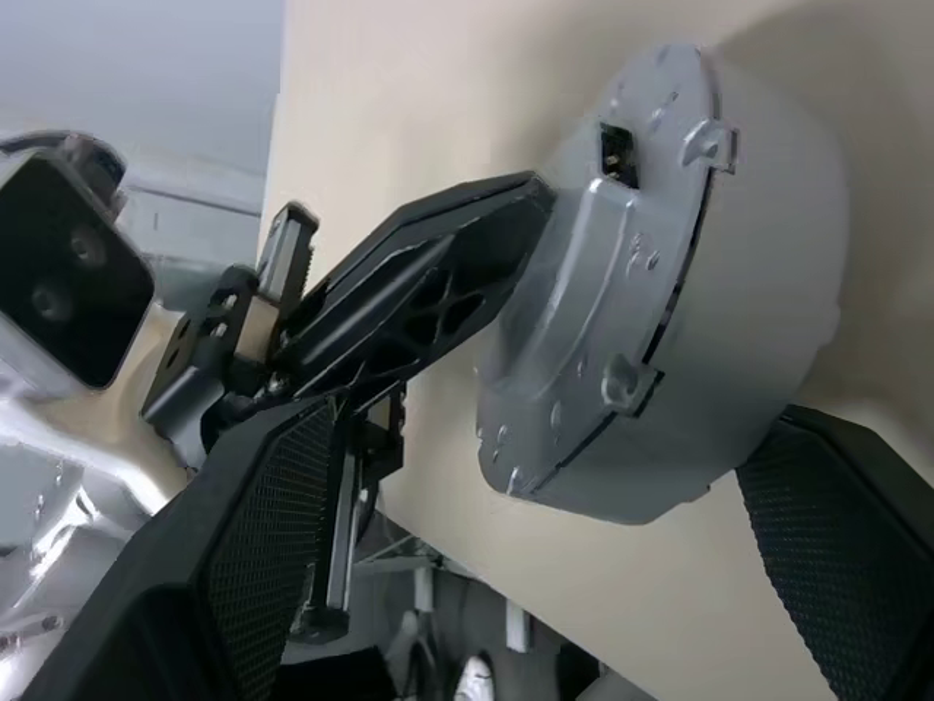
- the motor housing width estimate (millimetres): 50
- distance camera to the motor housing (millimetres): 75
